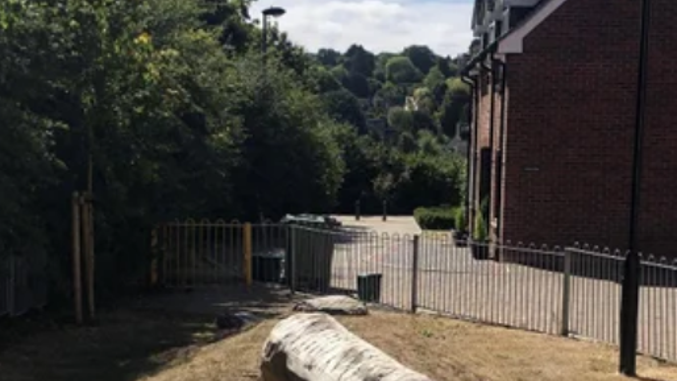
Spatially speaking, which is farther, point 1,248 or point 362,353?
point 1,248

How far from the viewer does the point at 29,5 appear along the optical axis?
43.0ft

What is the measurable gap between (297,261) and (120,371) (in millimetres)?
7855

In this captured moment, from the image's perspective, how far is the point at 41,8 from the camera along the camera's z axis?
1353 cm

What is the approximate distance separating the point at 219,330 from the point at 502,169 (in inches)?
423

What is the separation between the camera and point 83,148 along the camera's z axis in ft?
53.8

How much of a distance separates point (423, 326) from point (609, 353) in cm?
248

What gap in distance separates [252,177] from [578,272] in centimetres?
1021

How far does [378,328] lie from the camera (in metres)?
12.1

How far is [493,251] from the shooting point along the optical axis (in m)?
22.6

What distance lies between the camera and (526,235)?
2290cm

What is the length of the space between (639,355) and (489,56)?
1303 centimetres

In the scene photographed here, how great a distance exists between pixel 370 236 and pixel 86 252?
5.15 metres

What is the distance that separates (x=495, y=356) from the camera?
12.8 meters

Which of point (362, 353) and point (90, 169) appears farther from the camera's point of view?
point (90, 169)

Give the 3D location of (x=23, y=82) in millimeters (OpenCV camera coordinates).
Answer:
(-3863, -1321, 12999)

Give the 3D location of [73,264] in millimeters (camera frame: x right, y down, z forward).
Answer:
(-4166, 1162, 16579)

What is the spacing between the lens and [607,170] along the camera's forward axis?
22711 millimetres

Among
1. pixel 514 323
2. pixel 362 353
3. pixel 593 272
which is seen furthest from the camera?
pixel 593 272

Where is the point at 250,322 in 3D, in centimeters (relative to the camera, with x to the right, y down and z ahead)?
(-124, 187, 1488)

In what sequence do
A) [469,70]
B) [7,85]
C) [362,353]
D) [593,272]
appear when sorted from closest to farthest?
[362,353], [7,85], [593,272], [469,70]

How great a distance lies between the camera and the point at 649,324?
15.3 metres

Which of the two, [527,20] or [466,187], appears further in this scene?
[466,187]
